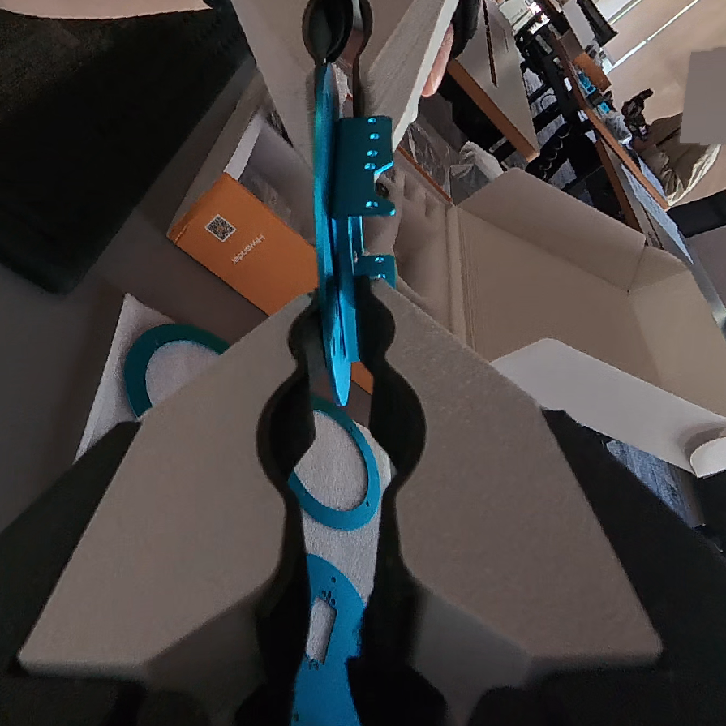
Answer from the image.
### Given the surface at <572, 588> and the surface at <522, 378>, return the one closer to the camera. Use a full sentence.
Of the two, the surface at <572, 588> and the surface at <522, 378>, the one nearest the camera is the surface at <572, 588>.

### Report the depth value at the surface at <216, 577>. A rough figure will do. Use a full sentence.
The surface at <216, 577> is at a depth of 0.07 meters.

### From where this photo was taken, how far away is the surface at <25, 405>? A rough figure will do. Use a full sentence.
Looking through the camera, the surface at <25, 405> is about 0.38 meters away.

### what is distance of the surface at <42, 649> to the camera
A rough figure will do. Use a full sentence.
Relative to the camera, the surface at <42, 649> sits at a depth of 0.07 meters.

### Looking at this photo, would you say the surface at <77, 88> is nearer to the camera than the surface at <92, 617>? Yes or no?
no

